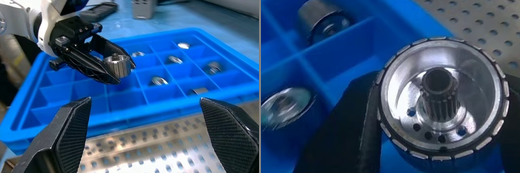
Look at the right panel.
Relative to the camera, the shiny metal roller at (442, 104) sits at a depth of 7.8 cm.
A grasp on the shiny metal roller at (442, 104) requires a jaw opening of about 3.7 cm.
